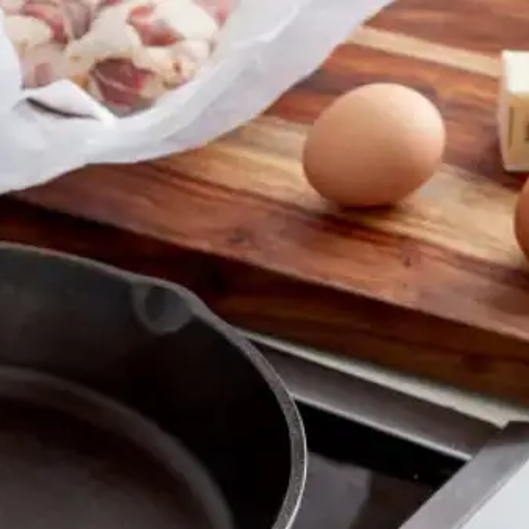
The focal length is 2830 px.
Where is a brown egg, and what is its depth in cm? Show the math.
Position in the image: (374, 146)
Opposite edges: (305, 176), (441, 116)
Size in the image = sqrt((441 - 305)^2 + (176 - 116)^2) = 149 px
Real size ≈ 6.0 cm
Distance from the camera = focal length * real size / size in the image = 2830 * 6.0 / 149 = 114.0 cm
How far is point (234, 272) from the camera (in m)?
1.134
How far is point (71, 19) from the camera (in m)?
1.252
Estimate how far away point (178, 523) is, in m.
1.019
